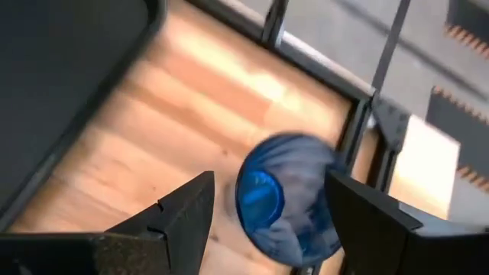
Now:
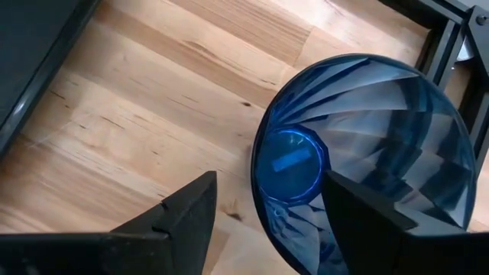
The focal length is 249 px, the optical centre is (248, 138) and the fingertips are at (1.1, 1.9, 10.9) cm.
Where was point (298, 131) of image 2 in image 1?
[263, 174]
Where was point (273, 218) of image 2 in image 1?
[250, 233]
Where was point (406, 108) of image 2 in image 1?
[333, 162]
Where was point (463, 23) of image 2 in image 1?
[369, 102]
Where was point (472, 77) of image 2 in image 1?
[379, 138]
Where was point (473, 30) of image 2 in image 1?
[375, 107]
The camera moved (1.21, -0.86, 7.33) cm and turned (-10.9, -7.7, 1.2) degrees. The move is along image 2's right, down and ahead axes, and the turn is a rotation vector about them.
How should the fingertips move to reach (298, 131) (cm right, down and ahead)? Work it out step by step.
In image 1: (263, 174)
Lens distortion: small
With the camera's turn undone = (263, 174) rotated by (10.9, 7.7, -1.2) degrees = (297, 126)
Disparity in y = 126 - 131 = -5 px, too small to triangulate
Depth: about 11.7 cm
Right of the camera = (x - centre x) * depth / focal length = (298 - 248) * 11.7 / 249 = 2.3 cm
Down from the camera = (y - centre y) * depth / focal length = (131 - 138) * 11.7 / 249 = -0.3 cm
Offset = (right, down, depth) - fingertips = (2.3, -0.3, 11.7) - (1.1, 1.9, 10.9) = (1.2, -2.2, 0.8) cm
Between the fingers? maybe
